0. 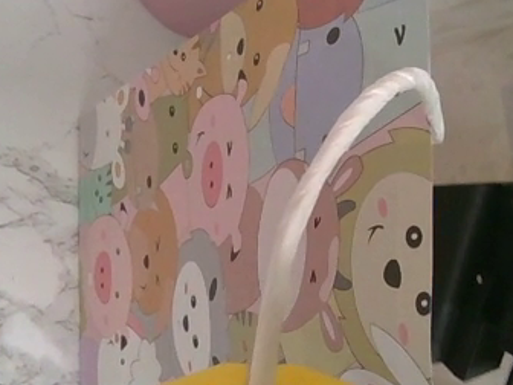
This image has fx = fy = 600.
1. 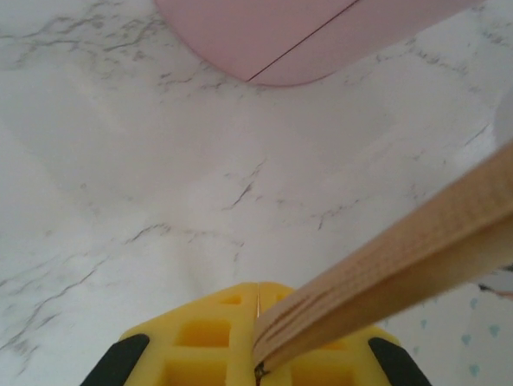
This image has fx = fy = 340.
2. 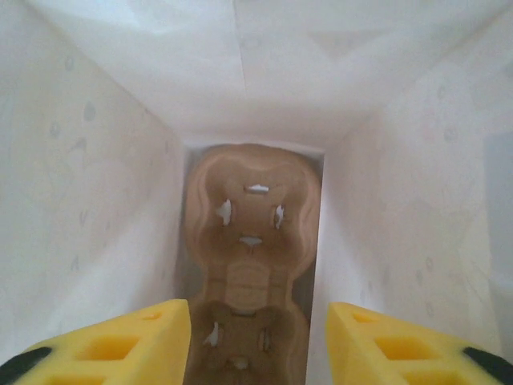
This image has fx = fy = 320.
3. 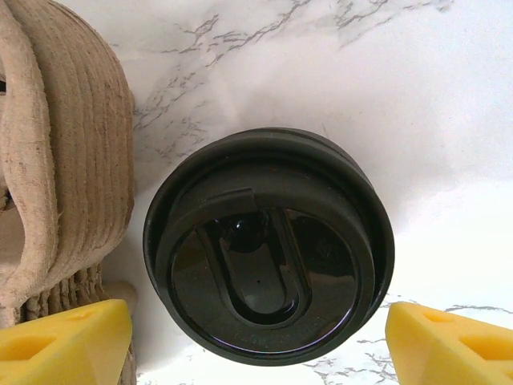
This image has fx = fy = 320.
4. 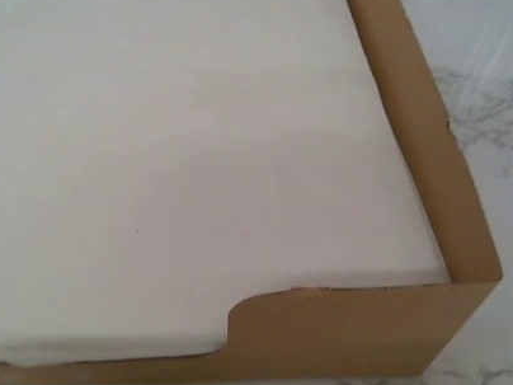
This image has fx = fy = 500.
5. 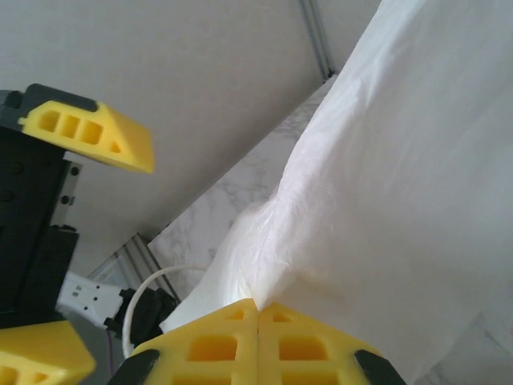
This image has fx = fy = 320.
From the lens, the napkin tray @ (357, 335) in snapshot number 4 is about 0.129 m away.
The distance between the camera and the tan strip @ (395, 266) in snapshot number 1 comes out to 0.037 m.
